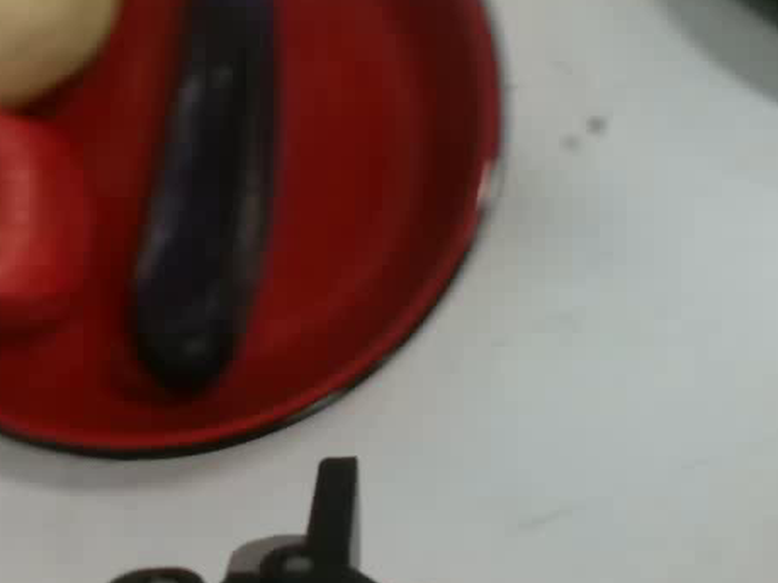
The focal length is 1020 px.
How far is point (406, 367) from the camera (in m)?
0.363
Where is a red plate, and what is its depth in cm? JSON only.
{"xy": [393, 92], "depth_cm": 37.7}
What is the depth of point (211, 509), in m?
0.355
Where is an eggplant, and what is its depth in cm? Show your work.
Location: (199, 255)
Opposite edges: (166, 136), (275, 155)
Size in the image = √((275 − 166)² + (155 − 136)²) = 111 px
Actual size ≈ 3.7 cm
Distance from the camera = focal length × actual size / size in the image = 1020 × 3.7 / 111 = 34.0 cm
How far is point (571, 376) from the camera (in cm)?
36.2
